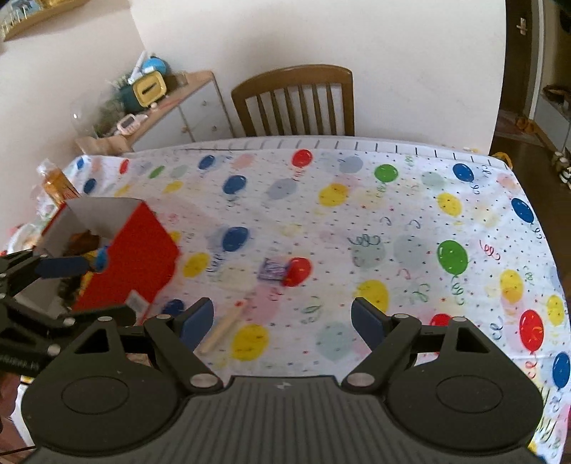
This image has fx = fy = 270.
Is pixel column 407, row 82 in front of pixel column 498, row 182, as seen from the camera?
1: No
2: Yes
1
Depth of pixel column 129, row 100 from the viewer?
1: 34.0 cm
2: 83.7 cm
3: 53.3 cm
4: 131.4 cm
2
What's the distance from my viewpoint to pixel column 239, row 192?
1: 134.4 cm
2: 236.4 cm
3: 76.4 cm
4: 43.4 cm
4
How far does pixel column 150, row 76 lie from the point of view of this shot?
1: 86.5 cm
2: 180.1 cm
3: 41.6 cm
1
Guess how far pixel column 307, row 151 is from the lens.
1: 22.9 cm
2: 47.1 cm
2
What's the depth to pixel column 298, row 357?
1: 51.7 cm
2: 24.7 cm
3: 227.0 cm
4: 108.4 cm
2
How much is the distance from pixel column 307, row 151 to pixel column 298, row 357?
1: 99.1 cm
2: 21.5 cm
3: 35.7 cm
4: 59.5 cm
3
